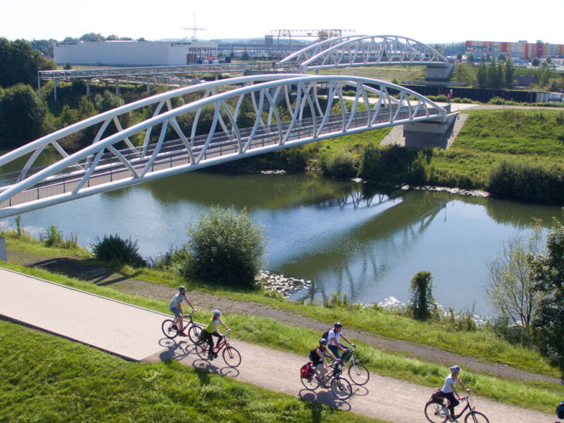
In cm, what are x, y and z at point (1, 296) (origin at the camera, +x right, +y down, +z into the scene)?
(-601, 181, 1452)

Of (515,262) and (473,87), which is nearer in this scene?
(515,262)

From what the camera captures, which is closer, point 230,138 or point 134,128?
point 134,128

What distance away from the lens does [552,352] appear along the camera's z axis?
46.8ft

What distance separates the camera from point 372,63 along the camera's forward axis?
6581 centimetres

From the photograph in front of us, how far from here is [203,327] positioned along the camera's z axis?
1252cm

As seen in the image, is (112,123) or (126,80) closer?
(112,123)

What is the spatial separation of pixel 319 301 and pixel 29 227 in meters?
13.6

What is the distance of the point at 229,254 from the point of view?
63.6 feet

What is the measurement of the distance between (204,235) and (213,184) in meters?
20.8

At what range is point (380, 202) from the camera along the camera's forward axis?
36.3 m

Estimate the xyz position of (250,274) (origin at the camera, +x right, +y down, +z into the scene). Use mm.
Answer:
(-911, 1839, 19633)

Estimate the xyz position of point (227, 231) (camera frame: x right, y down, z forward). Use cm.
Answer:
(-158, 57, 1955)

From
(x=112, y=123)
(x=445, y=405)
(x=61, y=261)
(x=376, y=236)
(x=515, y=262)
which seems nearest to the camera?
(x=445, y=405)

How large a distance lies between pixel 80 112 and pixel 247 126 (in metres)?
14.2

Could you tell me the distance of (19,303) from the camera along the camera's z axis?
46.4ft

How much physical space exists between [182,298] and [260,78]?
72.7 feet

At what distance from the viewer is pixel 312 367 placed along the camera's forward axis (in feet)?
35.4

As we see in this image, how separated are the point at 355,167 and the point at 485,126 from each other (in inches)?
443

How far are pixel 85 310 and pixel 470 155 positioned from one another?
32666mm

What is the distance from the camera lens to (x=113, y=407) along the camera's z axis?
35.5ft

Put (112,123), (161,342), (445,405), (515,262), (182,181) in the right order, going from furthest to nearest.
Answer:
(112,123) → (182,181) → (515,262) → (161,342) → (445,405)

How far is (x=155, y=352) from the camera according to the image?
12.1 meters
